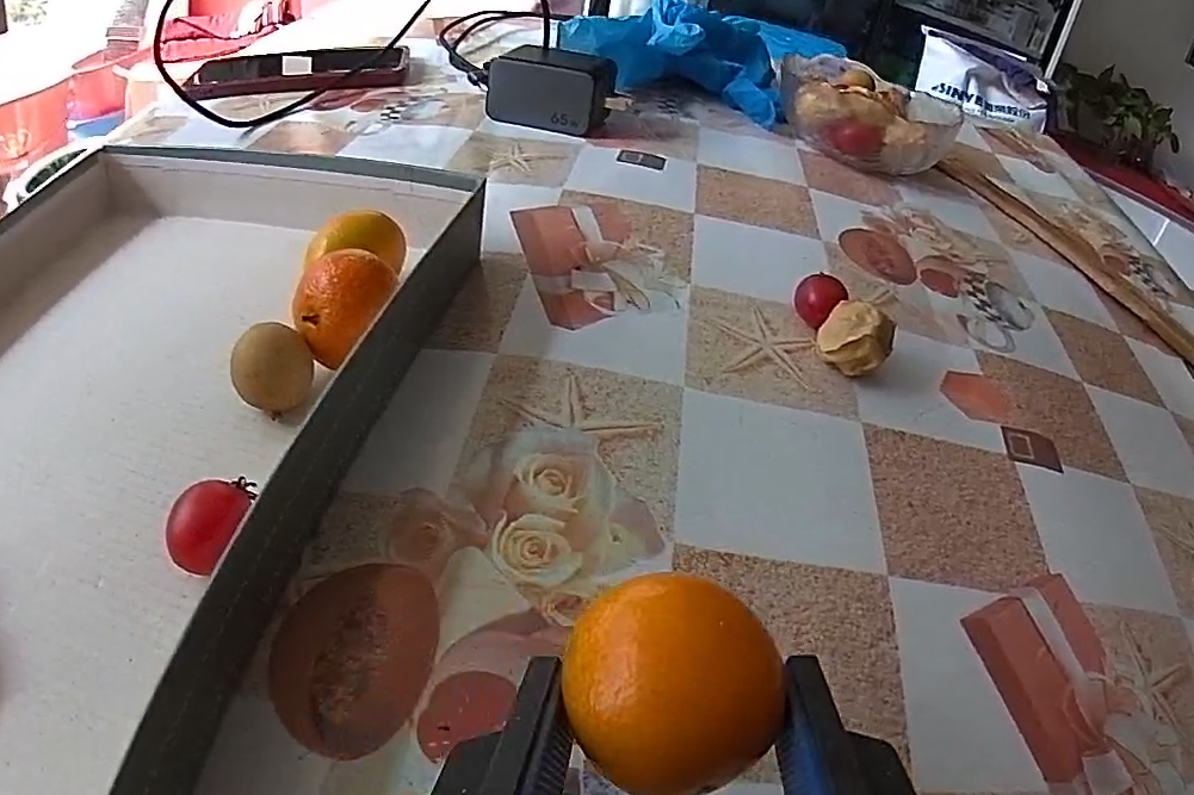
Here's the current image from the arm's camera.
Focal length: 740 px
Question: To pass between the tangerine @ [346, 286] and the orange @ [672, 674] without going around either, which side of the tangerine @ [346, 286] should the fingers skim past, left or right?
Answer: right

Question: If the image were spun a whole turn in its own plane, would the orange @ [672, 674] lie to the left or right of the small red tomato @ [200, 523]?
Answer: right

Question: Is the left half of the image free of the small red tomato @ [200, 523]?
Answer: no

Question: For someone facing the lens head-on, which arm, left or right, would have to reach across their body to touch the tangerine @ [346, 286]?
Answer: left

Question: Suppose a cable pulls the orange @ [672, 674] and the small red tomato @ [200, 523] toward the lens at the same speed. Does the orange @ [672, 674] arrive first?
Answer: yes

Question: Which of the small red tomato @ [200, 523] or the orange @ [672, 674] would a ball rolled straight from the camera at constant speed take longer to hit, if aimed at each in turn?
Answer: the small red tomato

